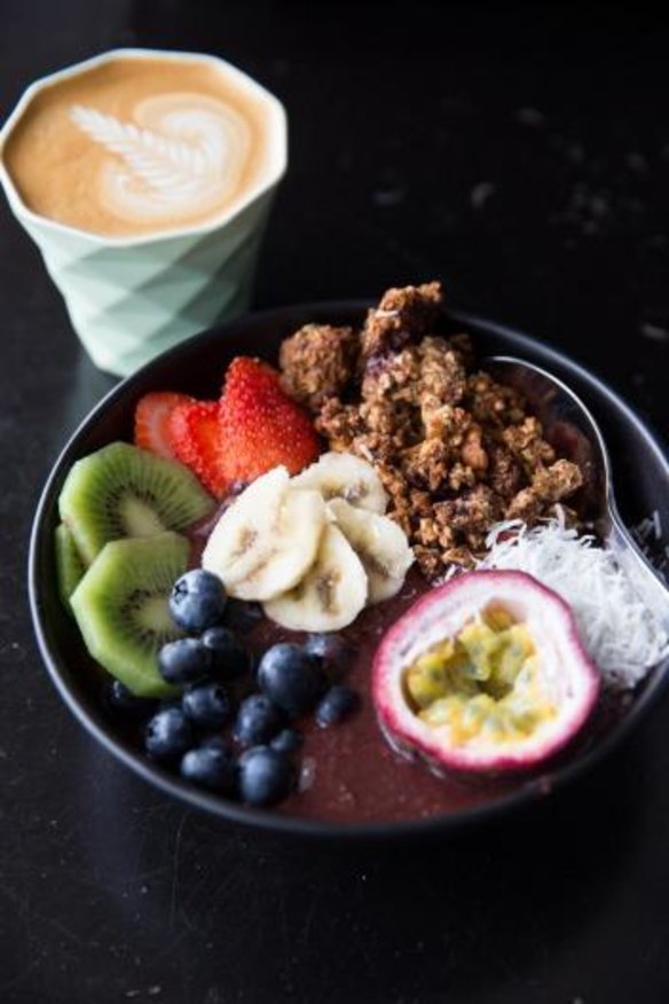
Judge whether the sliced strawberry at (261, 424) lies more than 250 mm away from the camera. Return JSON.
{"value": true}

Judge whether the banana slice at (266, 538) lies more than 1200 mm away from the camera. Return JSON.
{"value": false}

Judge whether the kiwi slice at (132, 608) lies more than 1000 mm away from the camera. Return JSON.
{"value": false}

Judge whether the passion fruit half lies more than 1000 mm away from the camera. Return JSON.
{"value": false}

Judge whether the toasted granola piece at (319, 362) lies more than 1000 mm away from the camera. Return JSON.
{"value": false}

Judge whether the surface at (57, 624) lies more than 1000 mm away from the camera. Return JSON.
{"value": false}

